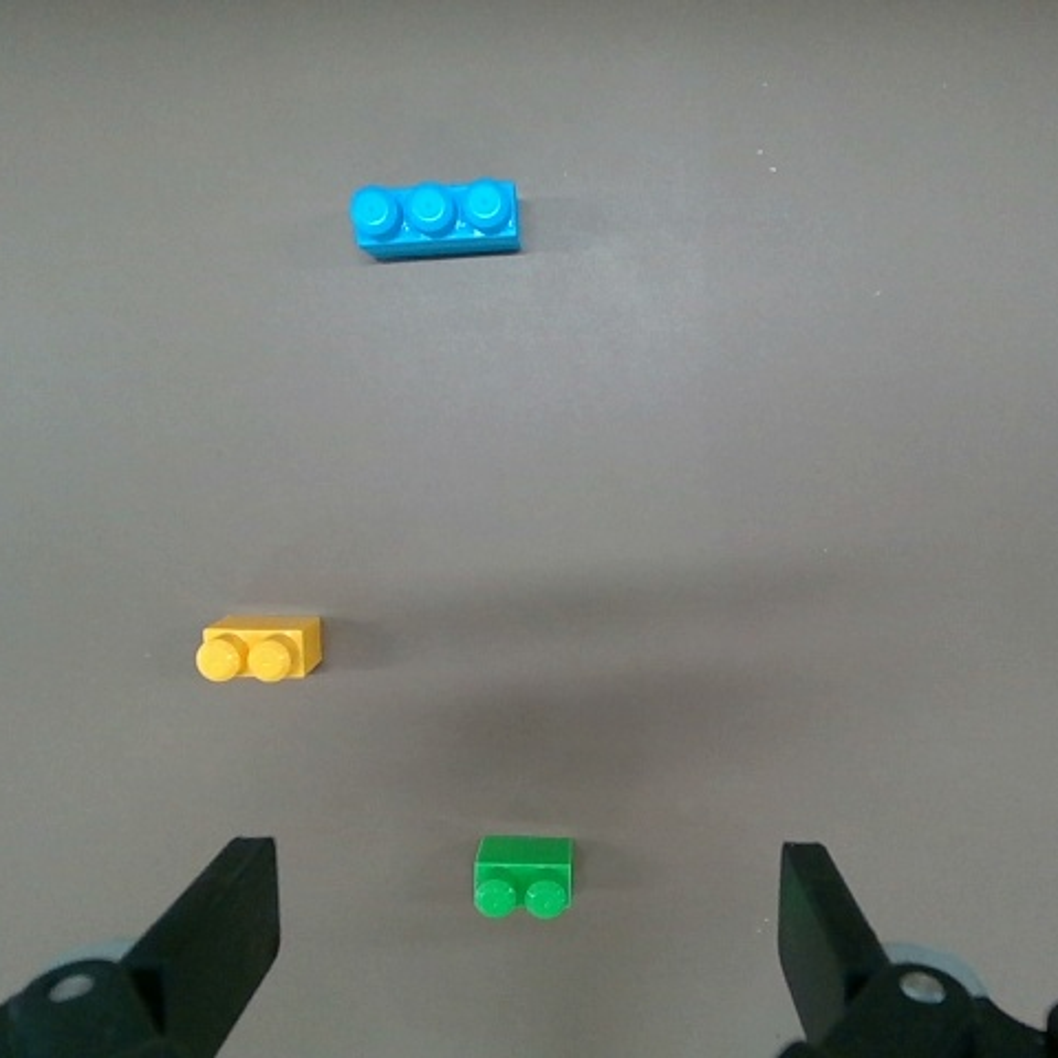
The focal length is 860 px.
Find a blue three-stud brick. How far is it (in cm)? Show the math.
Position in the image: (430, 219)
Opposite edges: (354, 224), (519, 214)
Size in pixels = sqrt((519 - 354)**2 + (224 - 214)**2) = 165 px
Real size ~ 9.5 cm
Depth = focal length * real size / size in pixels = 860 * 9.5 / 165 = 49.5 cm
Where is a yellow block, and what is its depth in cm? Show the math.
Position in the image: (274, 649)
Opposite edges: (199, 649), (320, 649)
Size in pixels = 320 - 199 = 121 px
Real size ~ 7.2 cm
Depth = focal length * real size / size in pixels = 860 * 7.2 / 121 = 51.2 cm
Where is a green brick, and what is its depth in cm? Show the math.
Position in the image: (519, 871)
Opposite edges: (474, 877), (571, 877)
Size in pixels = 571 - 474 = 97 px
Real size ~ 6.3 cm
Depth = focal length * real size / size in pixels = 860 * 6.3 / 97 = 55.9 cm
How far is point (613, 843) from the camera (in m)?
0.597
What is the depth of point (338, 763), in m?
0.586
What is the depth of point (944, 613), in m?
0.574
